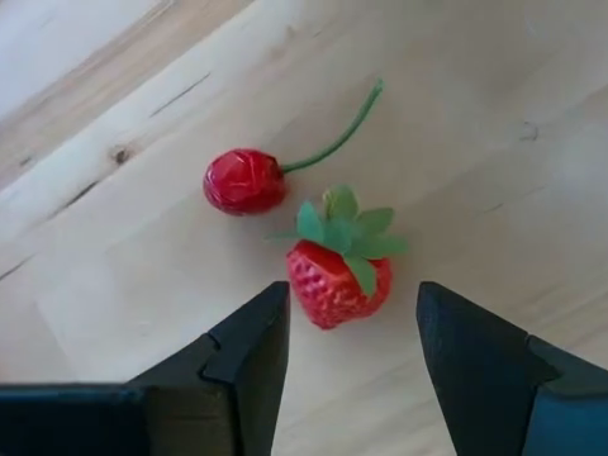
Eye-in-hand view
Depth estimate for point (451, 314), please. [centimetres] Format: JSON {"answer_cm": 8.3}
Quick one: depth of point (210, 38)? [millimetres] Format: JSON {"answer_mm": 149}
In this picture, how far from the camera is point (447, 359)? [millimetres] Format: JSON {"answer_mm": 85}
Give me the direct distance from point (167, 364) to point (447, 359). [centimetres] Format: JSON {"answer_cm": 5.6}
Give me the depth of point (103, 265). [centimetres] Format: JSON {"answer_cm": 16.2}
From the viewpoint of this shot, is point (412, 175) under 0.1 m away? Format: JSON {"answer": false}
